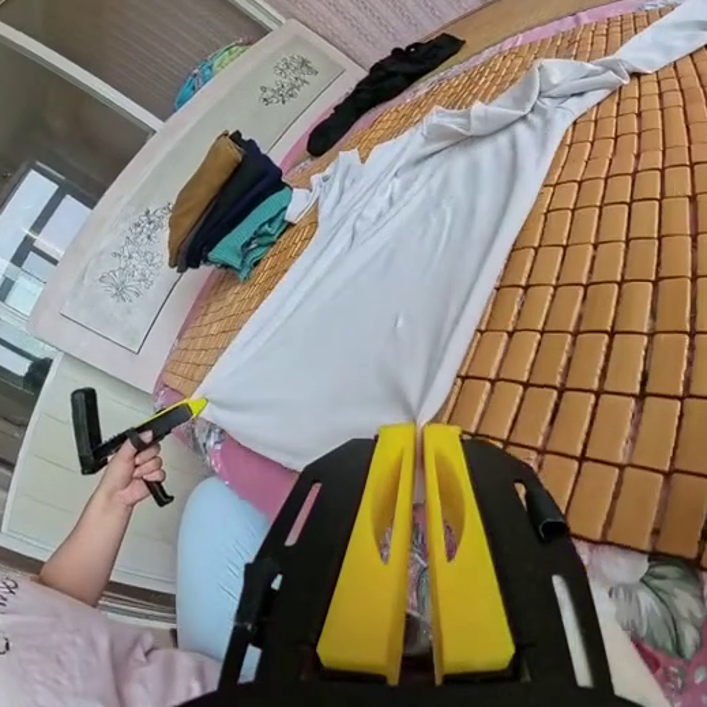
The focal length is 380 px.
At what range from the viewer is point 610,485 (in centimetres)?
17.4

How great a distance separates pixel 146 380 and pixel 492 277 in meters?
1.517

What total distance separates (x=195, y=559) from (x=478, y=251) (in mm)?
627

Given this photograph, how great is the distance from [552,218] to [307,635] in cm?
37.2

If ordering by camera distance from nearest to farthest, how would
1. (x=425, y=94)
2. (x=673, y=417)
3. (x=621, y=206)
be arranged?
1. (x=673, y=417)
2. (x=621, y=206)
3. (x=425, y=94)

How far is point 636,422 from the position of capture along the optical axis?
18.2 cm

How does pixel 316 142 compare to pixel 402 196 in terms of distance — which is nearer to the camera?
pixel 402 196

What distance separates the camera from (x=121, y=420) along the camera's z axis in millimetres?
1546

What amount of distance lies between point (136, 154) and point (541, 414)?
1885 mm

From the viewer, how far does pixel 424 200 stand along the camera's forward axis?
496 mm

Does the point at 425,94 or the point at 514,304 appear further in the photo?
the point at 425,94

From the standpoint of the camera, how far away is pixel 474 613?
5.5 centimetres

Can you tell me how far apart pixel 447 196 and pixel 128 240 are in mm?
1463

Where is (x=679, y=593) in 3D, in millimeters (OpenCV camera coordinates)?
(162, 115, 119)

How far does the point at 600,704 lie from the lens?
0.031 metres

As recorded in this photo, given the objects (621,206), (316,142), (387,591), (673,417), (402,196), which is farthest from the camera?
(316,142)

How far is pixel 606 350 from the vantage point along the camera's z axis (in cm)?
22.0

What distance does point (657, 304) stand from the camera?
20.6cm

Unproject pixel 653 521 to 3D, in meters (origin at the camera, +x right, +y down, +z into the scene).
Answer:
(0.156, 0.083, 0.146)

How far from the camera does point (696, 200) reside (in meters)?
0.214

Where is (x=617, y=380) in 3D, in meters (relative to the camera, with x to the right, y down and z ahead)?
(0.164, 0.011, 0.202)

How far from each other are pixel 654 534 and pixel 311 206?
36.44 inches

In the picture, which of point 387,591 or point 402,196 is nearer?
point 387,591
